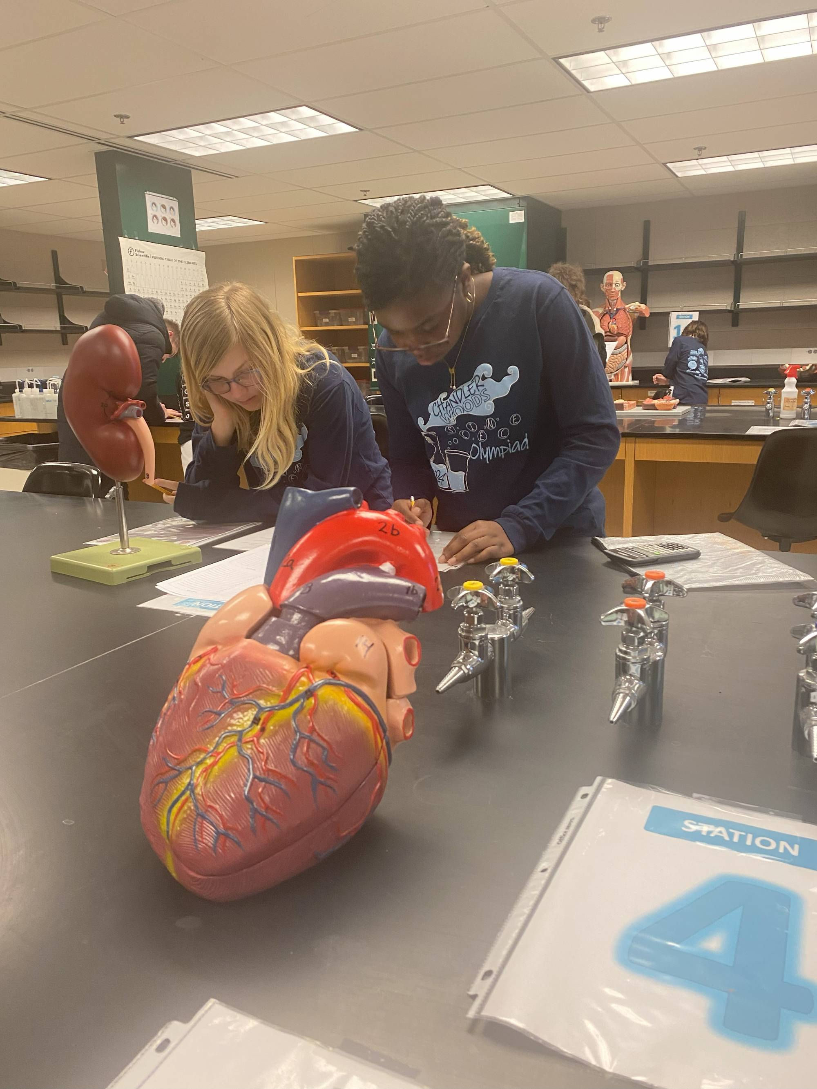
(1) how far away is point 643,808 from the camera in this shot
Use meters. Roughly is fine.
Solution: The depth is 0.78 m.
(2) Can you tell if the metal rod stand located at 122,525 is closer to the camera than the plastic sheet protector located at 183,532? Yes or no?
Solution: yes
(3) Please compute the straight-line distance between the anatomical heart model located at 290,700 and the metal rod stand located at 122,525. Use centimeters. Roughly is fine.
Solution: Roughly 69 cm in a straight line.
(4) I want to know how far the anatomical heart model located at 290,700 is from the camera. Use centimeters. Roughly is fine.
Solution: Depth: 72 cm.
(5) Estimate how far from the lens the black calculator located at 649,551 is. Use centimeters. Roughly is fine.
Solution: Depth: 128 cm.
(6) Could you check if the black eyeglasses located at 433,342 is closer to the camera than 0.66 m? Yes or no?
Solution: no
